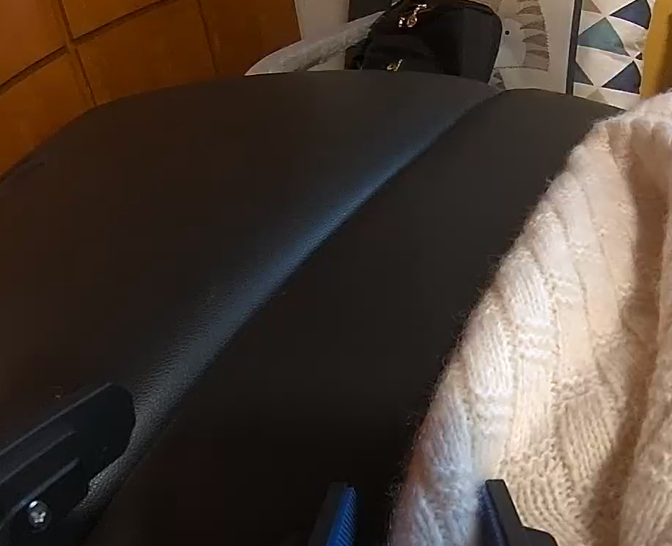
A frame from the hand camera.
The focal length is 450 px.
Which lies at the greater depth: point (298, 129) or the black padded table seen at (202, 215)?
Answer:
point (298, 129)
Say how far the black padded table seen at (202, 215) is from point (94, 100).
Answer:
about 35.9 inches
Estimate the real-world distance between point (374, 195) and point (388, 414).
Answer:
about 5.8 inches
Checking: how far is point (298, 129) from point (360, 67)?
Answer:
about 22.0 inches
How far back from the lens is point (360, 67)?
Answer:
about 33.2 inches
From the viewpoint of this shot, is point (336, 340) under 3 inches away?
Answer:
nope
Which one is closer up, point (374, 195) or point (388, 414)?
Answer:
point (388, 414)
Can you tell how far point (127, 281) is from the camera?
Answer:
about 10.1 inches
